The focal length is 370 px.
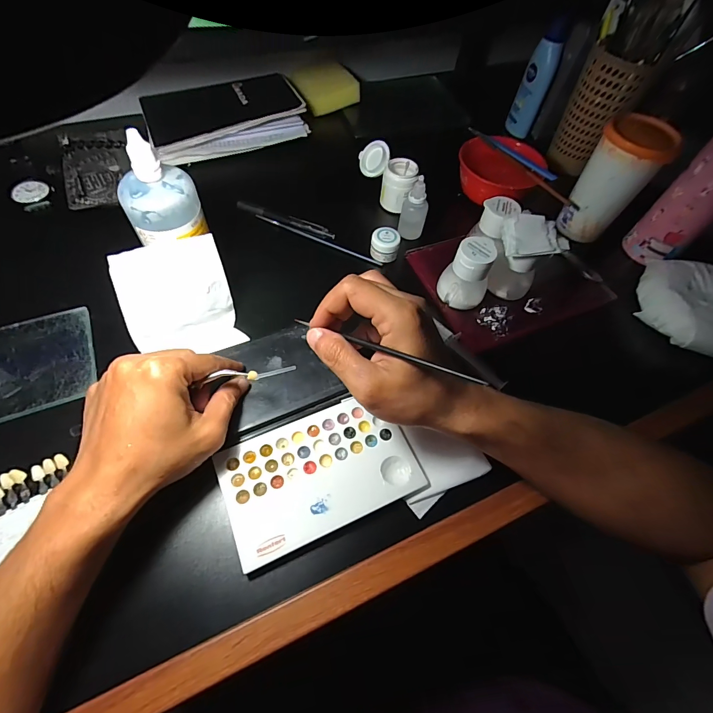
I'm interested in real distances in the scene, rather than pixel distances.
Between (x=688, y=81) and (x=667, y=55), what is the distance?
6.2 centimetres

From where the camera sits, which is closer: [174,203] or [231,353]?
[174,203]

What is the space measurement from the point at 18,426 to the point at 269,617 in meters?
0.269

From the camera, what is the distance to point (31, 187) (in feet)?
1.378

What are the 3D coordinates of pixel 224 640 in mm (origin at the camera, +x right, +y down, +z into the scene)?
(-88, 190, 249)

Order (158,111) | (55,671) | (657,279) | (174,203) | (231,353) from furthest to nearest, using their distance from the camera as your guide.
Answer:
(158,111) → (657,279) → (231,353) → (174,203) → (55,671)

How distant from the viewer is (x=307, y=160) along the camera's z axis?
58.4 centimetres

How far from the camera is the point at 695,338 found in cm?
37.8

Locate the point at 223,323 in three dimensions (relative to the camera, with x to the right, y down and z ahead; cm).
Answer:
(-13.3, -3.3, 37.3)

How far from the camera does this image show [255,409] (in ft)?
1.058

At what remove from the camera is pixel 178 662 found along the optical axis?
9.55 inches

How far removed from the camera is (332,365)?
25.9 cm

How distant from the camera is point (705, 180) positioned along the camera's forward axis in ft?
1.253

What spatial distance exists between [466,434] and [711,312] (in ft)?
1.056

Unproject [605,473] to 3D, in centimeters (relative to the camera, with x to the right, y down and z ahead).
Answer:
(17.3, 8.1, 26.0)

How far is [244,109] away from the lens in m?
0.519

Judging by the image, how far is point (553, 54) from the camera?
50.6 centimetres

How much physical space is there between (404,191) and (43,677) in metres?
0.512

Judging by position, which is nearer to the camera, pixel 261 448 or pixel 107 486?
pixel 107 486

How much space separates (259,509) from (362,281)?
0.187 m

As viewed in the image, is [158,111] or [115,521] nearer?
[115,521]

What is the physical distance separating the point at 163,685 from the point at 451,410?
0.254 metres

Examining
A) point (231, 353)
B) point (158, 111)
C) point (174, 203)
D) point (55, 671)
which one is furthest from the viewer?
point (158, 111)
